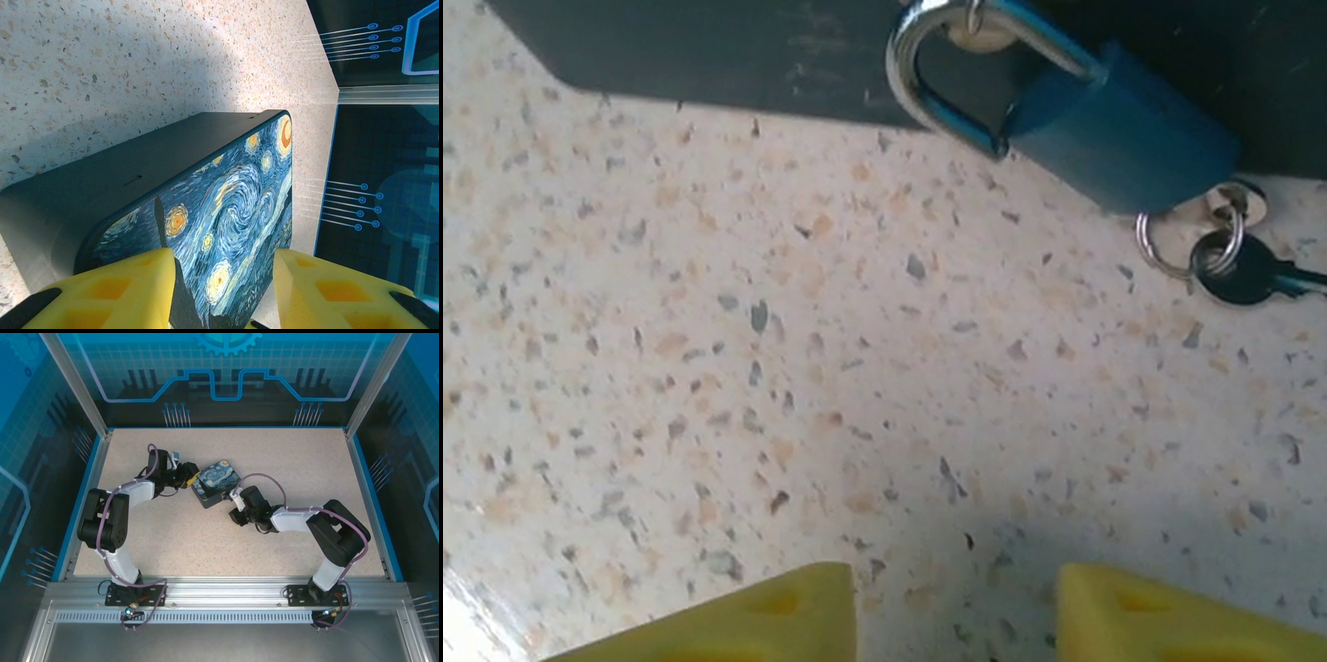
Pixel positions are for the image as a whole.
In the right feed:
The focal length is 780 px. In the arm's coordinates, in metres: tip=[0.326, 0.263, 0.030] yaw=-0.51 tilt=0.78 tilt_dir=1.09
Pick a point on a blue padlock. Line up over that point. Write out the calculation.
Blue padlock: at (1120, 130)
Spot straight below the gripper: (959, 597)
Error right in the image ≈ 0.022 m
Error up in the image ≈ 0.058 m
Image right, in the arm's axes = (cos(yaw), sin(yaw)) = (cos(-0.51), sin(-0.51)) = (0.873, -0.488)
Image up, in the arm's axes = (-sin(yaw), cos(yaw)) = (0.488, 0.873)
Move = error right × image right + error up × image up = 0.022 × (0.873, -0.488) + 0.058 × (0.488, 0.873) = (0.048, 0.040) m
Target = tip + move = (0.326, 0.263) + (0.048, 0.040) = (0.374, 0.303) m
Distance to move = √(0.048² + 0.040²) = 0.062 m
Lined up before moving (within 0.02 m)? 0.062 ≥ 0.02, so no
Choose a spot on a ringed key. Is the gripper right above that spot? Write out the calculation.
Ringed key: at (1282, 281)
Spot straight below the gripper: (959, 597)
Error right in the image ≈ 0.052 m
Error up in the image ≈ 0.047 m
Image right, in the arm's axes = (cos(yaw), sin(yaw)) = (cos(-0.51), sin(-0.51)) = (0.873, -0.488)
Image up, in the arm's axes = (-sin(yaw), cos(yaw)) = (0.488, 0.873)
Move = error right × image right + error up × image up = 0.052 × (0.873, -0.488) + 0.047 × (0.488, 0.873) = (0.068, 0.016) m
Target = tip + move = (0.326, 0.263) + (0.068, 0.016) = (0.394, 0.279) m
Distance to move = √(0.068² + 0.016²) = 0.070 m
Lined up (within 0.02 m)? 0.070 ≥ 0.02, so no
